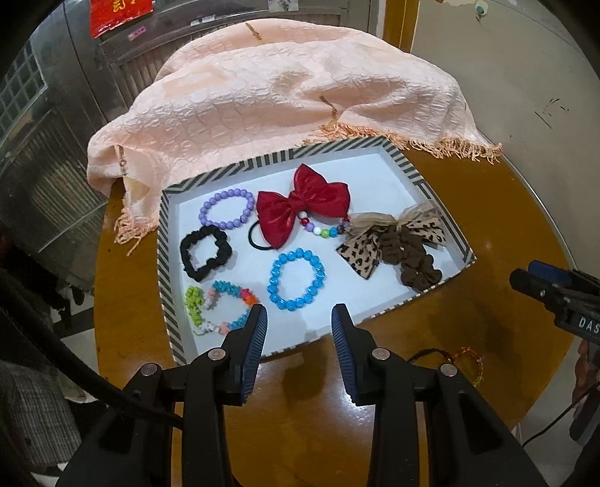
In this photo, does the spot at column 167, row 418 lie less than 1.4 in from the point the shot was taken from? No.
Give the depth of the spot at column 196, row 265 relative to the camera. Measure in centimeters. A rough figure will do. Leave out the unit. 24
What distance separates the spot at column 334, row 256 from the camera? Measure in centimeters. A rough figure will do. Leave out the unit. 25
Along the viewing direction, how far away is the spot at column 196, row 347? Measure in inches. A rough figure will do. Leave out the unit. 8
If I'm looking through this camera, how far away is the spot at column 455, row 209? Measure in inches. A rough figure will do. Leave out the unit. 11
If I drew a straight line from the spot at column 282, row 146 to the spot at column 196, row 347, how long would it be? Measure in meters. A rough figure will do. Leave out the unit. 0.30
